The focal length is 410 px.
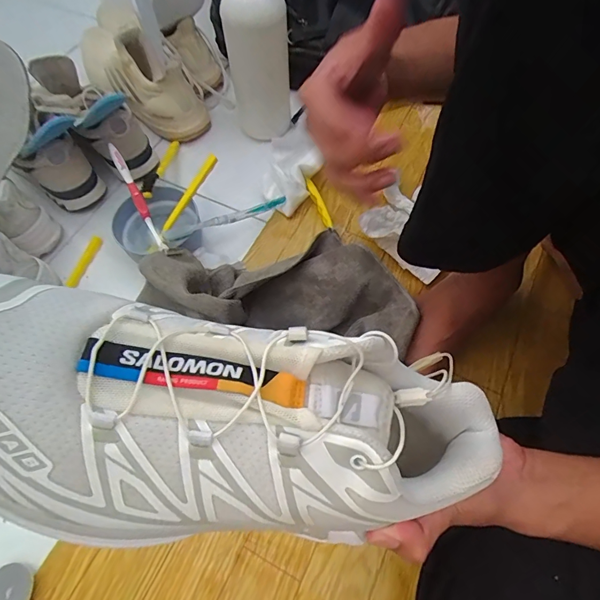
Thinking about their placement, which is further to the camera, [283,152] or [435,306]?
[283,152]

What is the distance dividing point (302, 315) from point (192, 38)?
50.9 cm

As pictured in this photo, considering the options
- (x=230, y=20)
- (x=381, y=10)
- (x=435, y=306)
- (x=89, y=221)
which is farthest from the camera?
(x=89, y=221)

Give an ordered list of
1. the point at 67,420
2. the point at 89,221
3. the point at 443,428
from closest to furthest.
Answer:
the point at 67,420, the point at 443,428, the point at 89,221

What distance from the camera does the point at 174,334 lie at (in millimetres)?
175

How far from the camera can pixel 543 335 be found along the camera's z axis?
507 mm

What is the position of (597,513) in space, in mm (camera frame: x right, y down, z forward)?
(184, 132, 253)

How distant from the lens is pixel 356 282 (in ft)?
1.626

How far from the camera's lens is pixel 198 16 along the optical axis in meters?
0.654

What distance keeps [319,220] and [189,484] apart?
18.90 inches

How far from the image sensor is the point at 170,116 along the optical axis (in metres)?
0.628

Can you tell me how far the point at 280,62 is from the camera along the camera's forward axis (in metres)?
0.581

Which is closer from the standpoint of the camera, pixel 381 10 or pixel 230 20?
pixel 381 10

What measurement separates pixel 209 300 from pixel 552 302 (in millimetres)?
424

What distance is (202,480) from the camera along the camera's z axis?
0.537ft

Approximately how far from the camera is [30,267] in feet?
1.625

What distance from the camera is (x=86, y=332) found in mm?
168

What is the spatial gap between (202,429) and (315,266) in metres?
0.375

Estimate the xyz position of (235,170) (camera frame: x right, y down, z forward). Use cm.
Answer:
(-11.1, -22.2, 69.8)

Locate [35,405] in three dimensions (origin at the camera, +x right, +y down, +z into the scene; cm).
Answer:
(-9.8, 3.9, 15.0)

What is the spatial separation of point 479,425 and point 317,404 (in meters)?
0.092

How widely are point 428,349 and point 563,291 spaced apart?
0.691ft

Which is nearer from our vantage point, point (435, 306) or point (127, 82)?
point (435, 306)
